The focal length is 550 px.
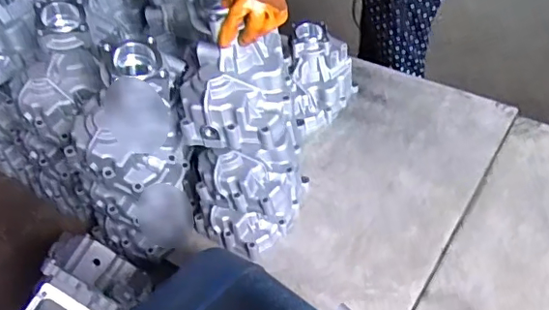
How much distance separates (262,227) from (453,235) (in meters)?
0.369

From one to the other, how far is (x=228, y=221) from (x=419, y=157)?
441 mm

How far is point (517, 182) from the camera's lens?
111.1 centimetres

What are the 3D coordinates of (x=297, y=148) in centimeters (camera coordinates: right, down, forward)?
(4.4, -1.2, 106.1)

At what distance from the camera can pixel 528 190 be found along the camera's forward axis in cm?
109.8

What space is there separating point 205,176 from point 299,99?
360 mm

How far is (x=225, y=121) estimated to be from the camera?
858mm

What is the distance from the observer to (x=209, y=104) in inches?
33.34

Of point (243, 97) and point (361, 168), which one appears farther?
point (361, 168)

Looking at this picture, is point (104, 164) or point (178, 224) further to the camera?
point (178, 224)

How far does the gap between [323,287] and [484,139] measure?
1.622 ft

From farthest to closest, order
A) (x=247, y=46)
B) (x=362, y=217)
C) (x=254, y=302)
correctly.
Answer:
(x=362, y=217)
(x=247, y=46)
(x=254, y=302)

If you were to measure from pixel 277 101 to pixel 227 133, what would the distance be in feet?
0.351

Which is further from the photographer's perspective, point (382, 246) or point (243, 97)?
point (382, 246)

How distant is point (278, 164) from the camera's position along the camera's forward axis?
102.1cm

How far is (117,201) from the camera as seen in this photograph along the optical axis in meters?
1.021

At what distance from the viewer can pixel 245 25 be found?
2.693 ft

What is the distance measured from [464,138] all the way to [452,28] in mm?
998

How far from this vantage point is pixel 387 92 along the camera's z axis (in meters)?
1.338

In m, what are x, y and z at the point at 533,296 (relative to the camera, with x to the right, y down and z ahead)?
(0.453, 0.248, 0.970)

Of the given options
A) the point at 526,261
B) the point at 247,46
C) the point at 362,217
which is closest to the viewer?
the point at 247,46

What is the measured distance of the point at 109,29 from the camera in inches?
39.32

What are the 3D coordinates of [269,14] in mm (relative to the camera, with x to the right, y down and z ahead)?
(-8, -205, 808)
